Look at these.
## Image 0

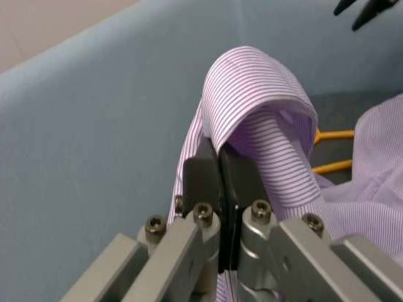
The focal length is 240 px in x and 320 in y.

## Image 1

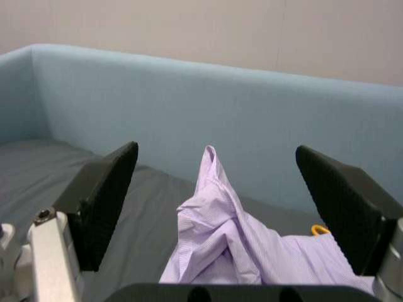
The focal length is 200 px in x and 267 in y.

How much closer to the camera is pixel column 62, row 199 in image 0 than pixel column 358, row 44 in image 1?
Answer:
30.4 cm
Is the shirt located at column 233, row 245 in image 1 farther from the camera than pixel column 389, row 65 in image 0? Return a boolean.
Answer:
false
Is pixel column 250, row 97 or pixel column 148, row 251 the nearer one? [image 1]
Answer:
pixel column 148, row 251
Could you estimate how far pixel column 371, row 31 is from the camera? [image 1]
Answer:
~73.8 cm
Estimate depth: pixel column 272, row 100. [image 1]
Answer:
~74.6 cm
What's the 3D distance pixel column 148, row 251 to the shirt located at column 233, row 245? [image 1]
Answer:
~20.2 cm
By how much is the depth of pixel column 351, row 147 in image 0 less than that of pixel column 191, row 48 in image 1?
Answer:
43.0 cm
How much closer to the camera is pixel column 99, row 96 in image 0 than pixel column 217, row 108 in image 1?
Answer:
31.1 cm
